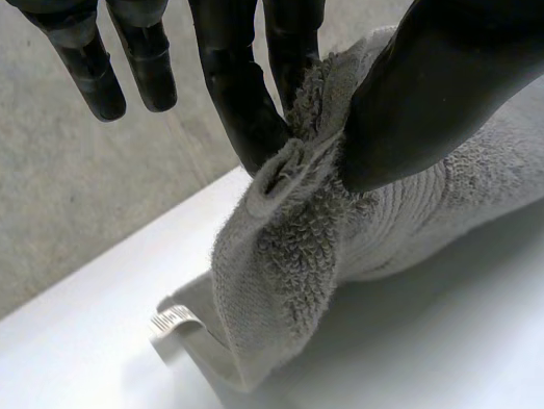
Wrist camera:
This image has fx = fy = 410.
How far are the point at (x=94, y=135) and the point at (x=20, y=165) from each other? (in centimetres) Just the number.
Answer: 11.4
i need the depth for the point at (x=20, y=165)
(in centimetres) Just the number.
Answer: 60.6
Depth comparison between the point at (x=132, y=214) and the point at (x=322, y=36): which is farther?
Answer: point at (x=322, y=36)
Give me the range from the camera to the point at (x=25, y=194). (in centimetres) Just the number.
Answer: 61.3
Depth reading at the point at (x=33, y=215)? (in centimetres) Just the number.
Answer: 62.2
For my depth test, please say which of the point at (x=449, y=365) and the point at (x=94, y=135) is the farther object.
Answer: point at (x=94, y=135)
